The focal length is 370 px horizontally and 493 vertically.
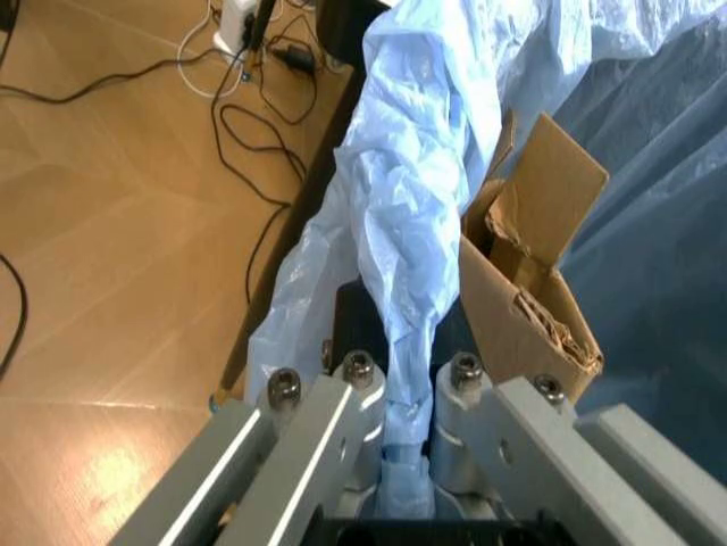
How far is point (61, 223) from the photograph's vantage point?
789 millimetres

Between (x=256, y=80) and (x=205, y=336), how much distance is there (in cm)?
65.4

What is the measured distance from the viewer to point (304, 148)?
1.156 meters

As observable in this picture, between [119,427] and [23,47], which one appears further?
[23,47]

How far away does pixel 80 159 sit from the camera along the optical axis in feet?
2.791

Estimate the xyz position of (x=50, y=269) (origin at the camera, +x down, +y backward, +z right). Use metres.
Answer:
(-0.010, -0.752, -0.638)

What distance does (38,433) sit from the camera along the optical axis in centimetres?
65.8

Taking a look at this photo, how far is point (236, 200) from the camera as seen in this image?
0.989 metres

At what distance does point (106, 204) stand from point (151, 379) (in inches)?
13.03

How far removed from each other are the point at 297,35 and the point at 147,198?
71.5cm

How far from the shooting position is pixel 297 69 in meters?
1.258

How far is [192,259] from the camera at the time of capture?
885 millimetres

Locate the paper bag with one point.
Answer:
(528, 274)

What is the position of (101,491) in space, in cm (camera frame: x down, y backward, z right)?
(29.5, -66.8, -47.3)

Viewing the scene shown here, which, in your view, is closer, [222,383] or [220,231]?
[222,383]

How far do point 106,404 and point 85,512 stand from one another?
14.3 cm

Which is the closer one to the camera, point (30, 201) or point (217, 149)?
point (30, 201)

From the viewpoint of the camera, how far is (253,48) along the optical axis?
3.564ft
